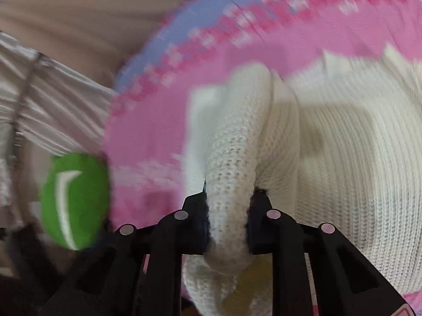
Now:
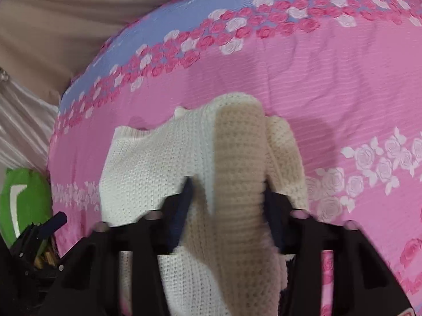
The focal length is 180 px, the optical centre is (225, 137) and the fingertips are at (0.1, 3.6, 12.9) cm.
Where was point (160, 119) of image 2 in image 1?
[297, 67]
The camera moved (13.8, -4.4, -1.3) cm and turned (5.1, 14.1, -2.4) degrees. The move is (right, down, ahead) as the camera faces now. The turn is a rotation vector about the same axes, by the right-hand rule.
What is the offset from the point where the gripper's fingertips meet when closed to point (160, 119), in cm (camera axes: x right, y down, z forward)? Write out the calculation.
Match in image 1: (297, 67)
Lens distortion: too large to triangulate
Estimated depth ~ 24.9 cm
Right of the camera ~ -9.5 cm
Down from the camera ~ -2.7 cm
Offset = (right, down, depth) - fingertips = (-9.5, -2.7, 24.9) - (0.1, 3.6, 12.9) = (-9.6, -6.3, 12.0) cm
Is that point where the fingertips would close? no
